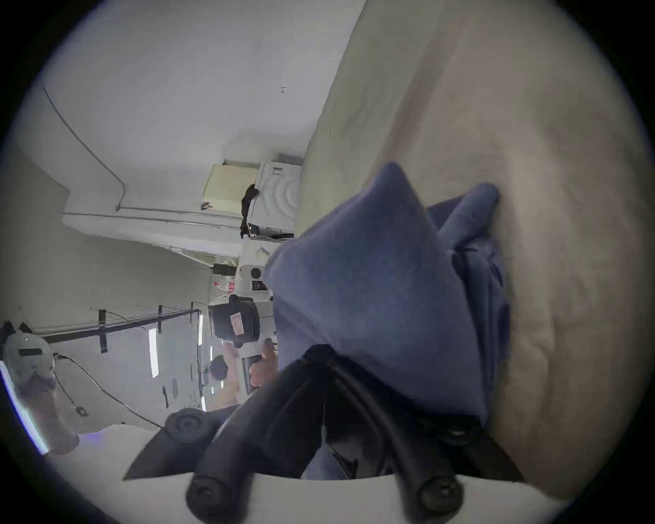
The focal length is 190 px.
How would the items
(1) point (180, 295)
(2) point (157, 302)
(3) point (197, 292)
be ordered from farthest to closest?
(3) point (197, 292)
(1) point (180, 295)
(2) point (157, 302)

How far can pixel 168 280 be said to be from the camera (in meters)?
3.596

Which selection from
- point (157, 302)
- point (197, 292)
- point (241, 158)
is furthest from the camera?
point (197, 292)

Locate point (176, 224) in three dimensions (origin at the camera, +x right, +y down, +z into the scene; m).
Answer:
(-1.813, -0.455, 1.850)

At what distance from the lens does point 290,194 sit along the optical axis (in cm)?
133.9

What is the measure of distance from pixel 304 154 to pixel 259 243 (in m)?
0.823

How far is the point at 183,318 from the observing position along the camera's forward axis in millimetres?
3758

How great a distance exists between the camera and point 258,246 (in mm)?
1226

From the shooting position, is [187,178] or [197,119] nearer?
[197,119]

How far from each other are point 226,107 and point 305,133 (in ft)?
1.974

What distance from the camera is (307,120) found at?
106.2 cm

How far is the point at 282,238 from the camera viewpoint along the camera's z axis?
4.439 ft

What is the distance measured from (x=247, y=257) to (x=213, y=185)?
80.9cm

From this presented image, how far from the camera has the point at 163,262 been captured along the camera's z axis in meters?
3.565

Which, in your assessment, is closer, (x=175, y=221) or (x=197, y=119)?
(x=197, y=119)

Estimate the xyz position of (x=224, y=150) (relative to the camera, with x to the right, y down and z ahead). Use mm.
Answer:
(-895, -975, 1351)

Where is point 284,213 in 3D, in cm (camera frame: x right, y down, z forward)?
(-30.4, -34.5, 130.5)

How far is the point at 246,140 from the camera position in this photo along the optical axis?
49.46 inches

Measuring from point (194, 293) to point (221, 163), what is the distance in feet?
13.144

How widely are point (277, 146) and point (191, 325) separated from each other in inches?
181.69

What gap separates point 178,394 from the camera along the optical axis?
2.850 m

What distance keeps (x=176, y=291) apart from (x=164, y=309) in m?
0.588

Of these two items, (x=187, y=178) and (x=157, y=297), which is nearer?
(x=187, y=178)
